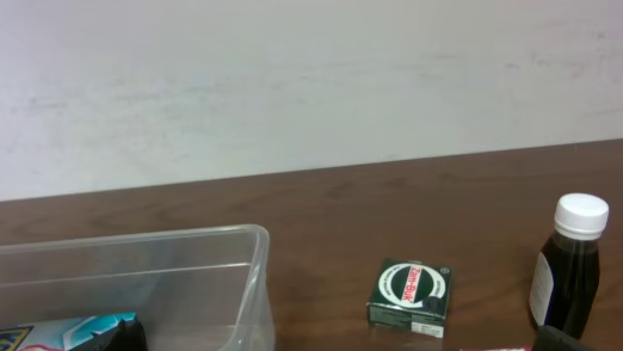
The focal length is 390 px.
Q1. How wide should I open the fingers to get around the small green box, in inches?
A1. 2.3 in

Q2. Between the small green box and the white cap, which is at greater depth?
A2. The small green box

